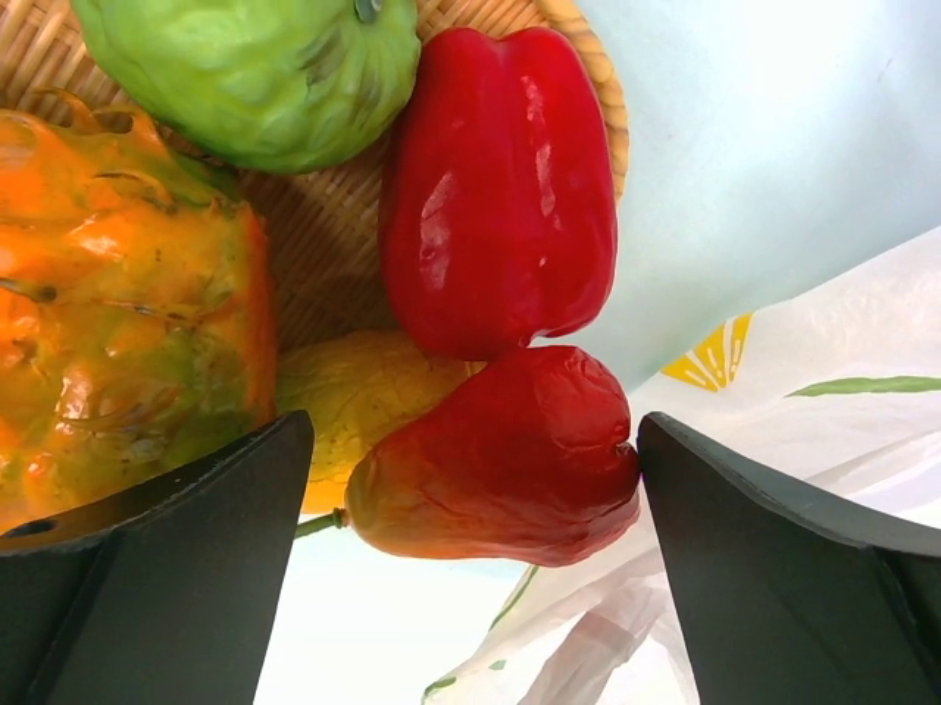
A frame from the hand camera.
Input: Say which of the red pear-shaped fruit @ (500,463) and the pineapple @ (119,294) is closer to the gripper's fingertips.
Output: red pear-shaped fruit
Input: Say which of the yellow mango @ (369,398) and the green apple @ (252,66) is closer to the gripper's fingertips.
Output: yellow mango
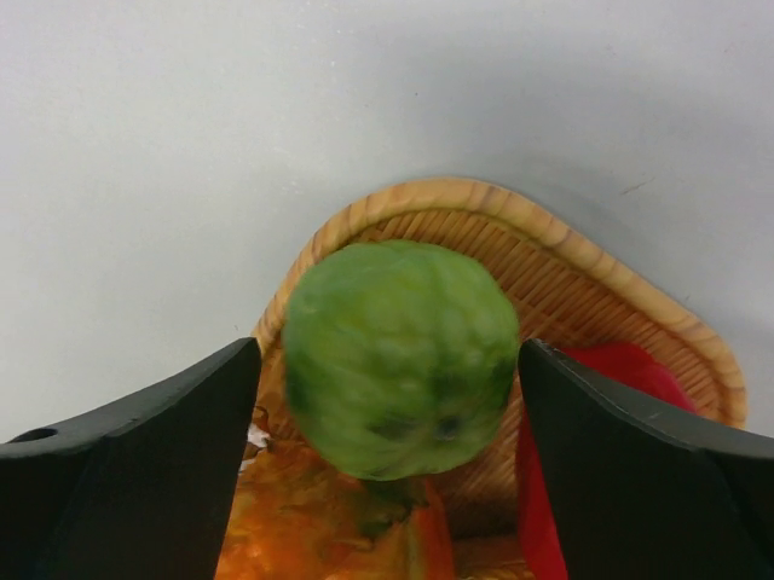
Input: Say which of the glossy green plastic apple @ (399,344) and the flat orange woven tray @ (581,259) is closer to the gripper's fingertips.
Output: glossy green plastic apple
